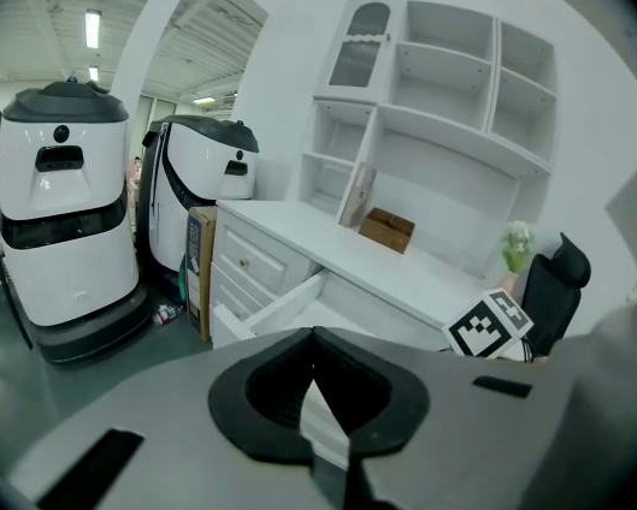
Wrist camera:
Query: How far off is pixel (158, 241) from whoever took this picture, in centimetres? A rough figure will do. Say it as you would aloud.
Result: Eighty-one centimetres.
Query: Estimate how far from the lens pixel (192, 107) is. (Unit: centimetres) A rough figure will do. Say it as you would aloud.
Result: Three hundred nine centimetres.
Query: I'm wondering how far pixel (192, 107) is from pixel (158, 241). (Unit: centimetres) A rough figure will do. Say it as you would aloud.
Result: Four hundred seventy-nine centimetres.
